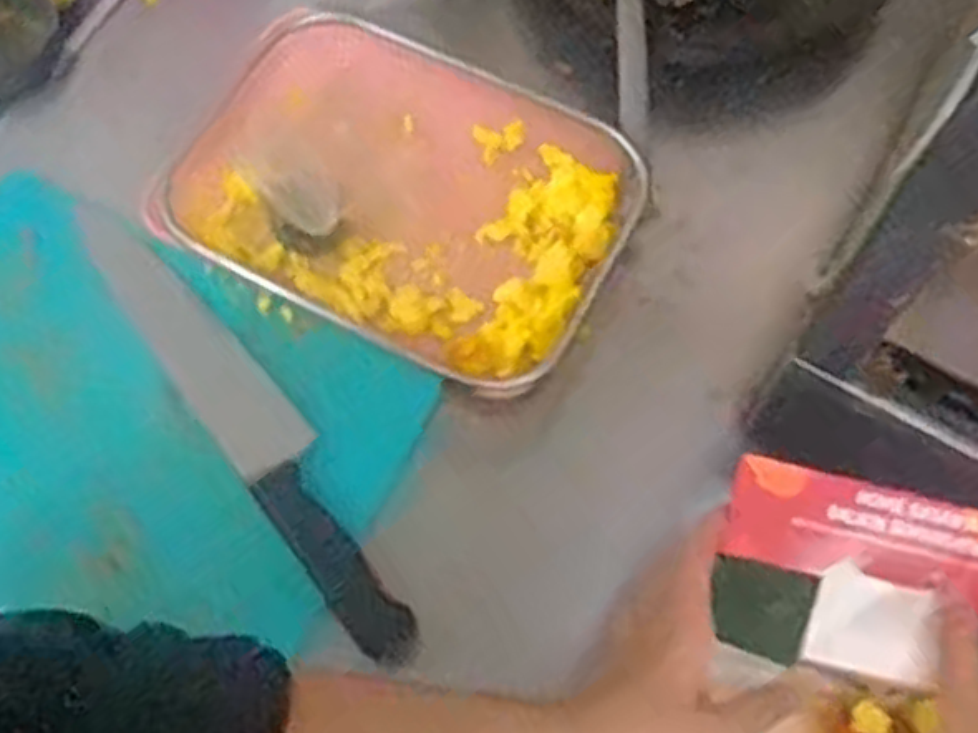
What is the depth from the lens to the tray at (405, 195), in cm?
75.3
